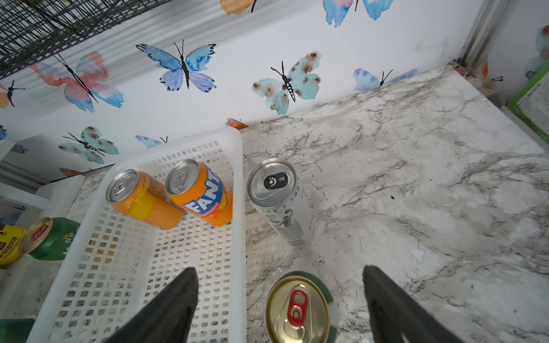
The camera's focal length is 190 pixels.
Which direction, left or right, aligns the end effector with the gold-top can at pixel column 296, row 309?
right
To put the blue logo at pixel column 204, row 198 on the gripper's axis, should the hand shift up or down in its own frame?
down
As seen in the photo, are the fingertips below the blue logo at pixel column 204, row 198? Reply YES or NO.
YES
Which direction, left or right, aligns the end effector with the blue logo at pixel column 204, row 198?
left
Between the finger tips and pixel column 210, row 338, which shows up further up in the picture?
the finger tips
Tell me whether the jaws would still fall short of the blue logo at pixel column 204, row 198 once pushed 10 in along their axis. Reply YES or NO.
NO
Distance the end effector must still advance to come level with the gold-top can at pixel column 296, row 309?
1.3 in
